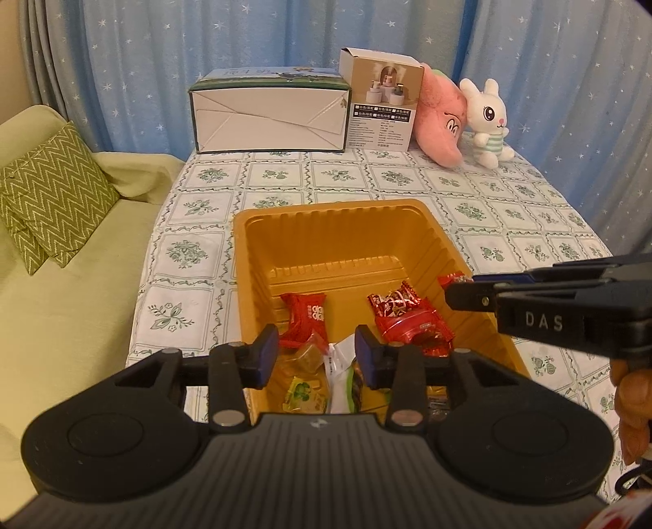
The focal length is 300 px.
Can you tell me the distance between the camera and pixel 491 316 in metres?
0.236

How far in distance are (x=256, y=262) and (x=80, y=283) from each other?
0.751 m

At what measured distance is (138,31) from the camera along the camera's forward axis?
65.7cm

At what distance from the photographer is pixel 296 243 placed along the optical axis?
328mm

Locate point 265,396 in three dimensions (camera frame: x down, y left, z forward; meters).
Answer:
(0.091, 0.034, 0.182)

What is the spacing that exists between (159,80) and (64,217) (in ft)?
1.801

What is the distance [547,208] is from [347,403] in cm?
56.8

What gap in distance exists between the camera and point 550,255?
1.295ft

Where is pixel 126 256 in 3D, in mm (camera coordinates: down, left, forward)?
(-4, 568, 776)

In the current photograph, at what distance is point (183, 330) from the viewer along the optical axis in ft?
0.901

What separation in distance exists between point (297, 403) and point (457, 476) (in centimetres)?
19.0

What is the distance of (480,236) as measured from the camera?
407 mm

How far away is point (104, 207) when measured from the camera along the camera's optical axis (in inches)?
34.18

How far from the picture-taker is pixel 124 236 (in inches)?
32.45

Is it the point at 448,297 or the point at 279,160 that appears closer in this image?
the point at 448,297

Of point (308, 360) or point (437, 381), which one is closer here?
point (437, 381)

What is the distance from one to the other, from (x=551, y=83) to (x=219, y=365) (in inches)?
41.40

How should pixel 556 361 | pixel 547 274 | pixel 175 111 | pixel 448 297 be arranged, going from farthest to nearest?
pixel 175 111 → pixel 556 361 → pixel 448 297 → pixel 547 274

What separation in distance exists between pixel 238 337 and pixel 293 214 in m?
0.134

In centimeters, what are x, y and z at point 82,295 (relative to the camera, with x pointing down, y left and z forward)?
(10.7, 66.3, 66.3)

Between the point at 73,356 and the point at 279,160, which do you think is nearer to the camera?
the point at 279,160

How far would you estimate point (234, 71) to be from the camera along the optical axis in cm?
52.9

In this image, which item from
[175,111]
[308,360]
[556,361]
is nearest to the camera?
[308,360]
